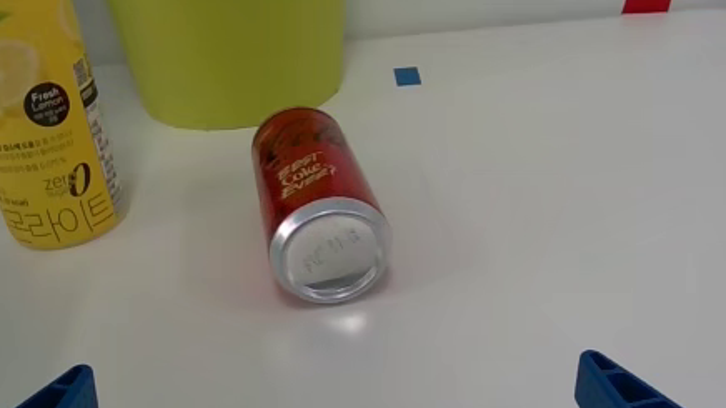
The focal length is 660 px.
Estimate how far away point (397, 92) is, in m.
0.491
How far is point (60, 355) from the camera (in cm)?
27.4
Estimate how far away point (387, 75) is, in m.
0.523
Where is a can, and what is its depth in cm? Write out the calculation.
Pixel: (320, 202)
Edge pixels: (261, 215), (373, 196)
Span in the image = sqrt((373 - 261)^2 + (215 - 196)^2) = 114 px
Real span: about 4.9 cm
Depth = focal length * real span / span in the image = 660 * 4.9 / 114 = 28.4 cm
